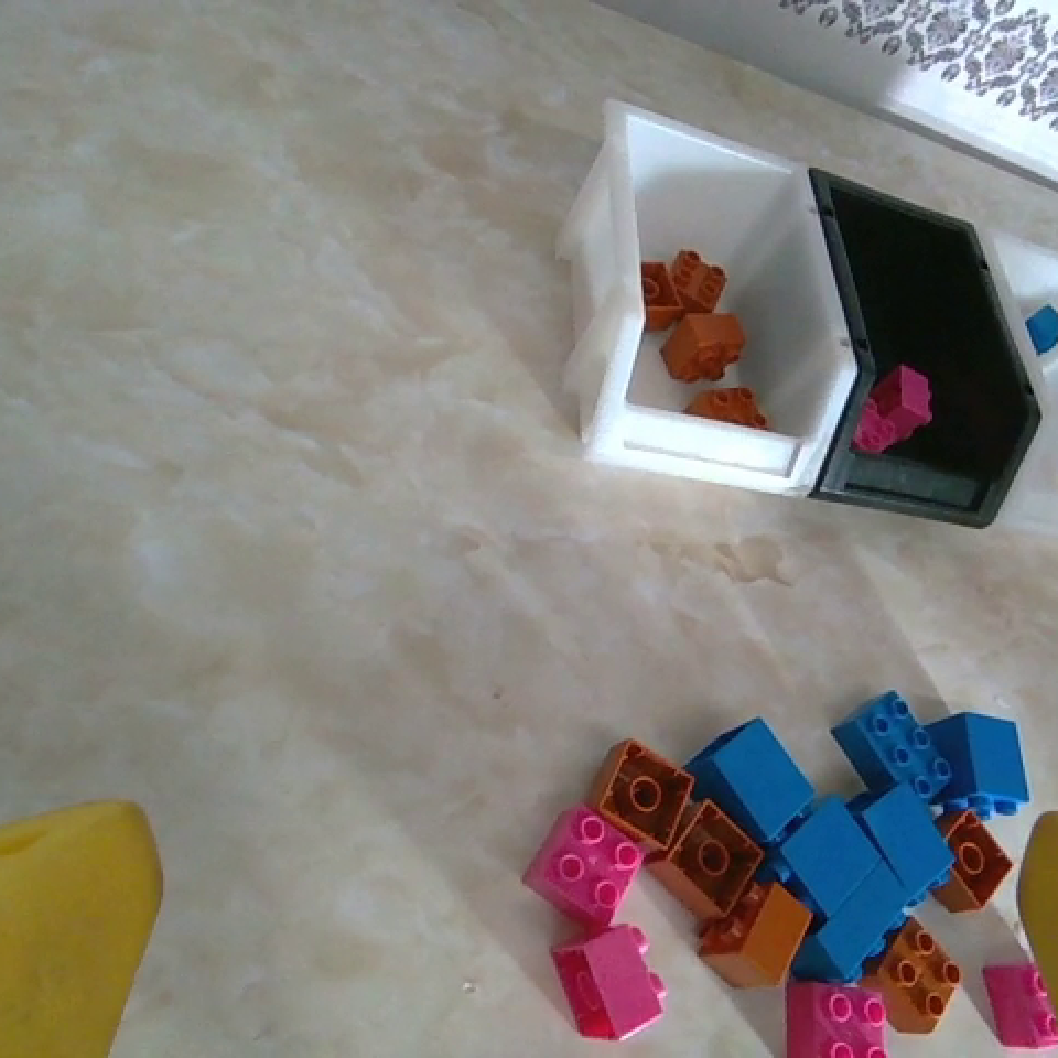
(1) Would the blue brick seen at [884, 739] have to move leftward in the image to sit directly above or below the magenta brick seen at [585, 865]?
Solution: yes
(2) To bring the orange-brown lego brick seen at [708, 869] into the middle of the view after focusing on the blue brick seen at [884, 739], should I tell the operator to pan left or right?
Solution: left
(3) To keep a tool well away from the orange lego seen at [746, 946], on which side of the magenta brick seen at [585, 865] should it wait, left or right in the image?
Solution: left
